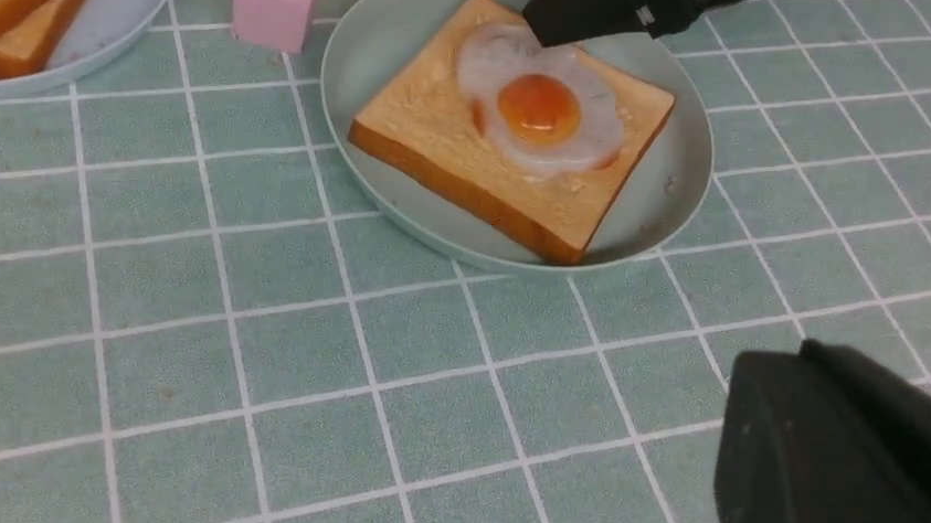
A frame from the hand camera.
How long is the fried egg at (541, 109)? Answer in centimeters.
A ruler laid along the fried egg at (541, 109) would read about 8.9 centimetres.
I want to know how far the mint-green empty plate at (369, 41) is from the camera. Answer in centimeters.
In this image, the depth of the mint-green empty plate at (369, 41) is roughly 50.2 centimetres.
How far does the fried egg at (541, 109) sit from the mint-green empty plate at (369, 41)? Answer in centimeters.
The actual distance between the mint-green empty plate at (369, 41) and the fried egg at (541, 109) is close to 10.4 centimetres.
